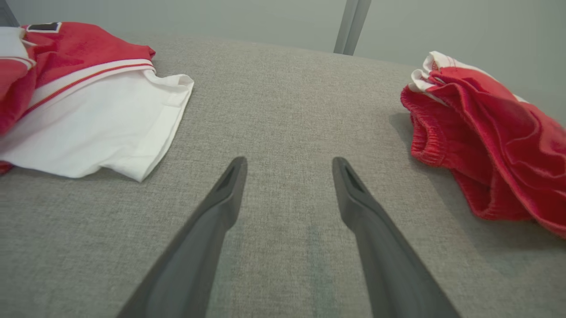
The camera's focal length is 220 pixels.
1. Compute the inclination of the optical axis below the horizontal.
about 51°
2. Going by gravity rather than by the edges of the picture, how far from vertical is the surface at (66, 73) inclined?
about 78°
